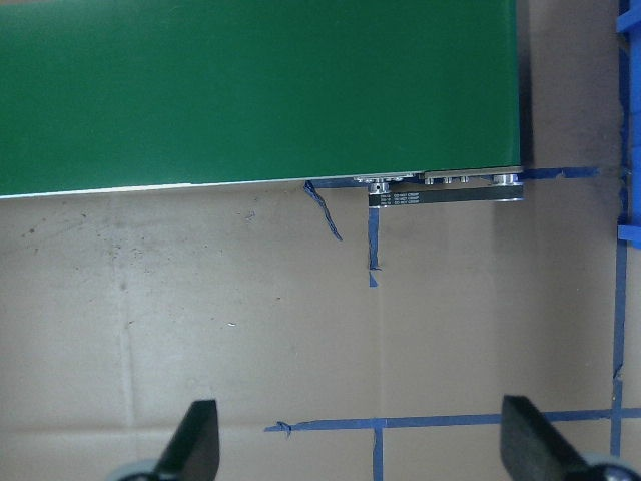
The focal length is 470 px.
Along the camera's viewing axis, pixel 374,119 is 37.0 cm out.
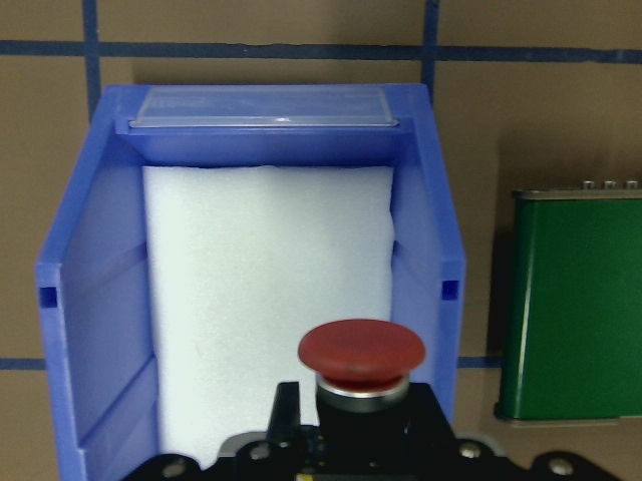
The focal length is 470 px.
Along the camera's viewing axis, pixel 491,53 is 33.7 cm out.
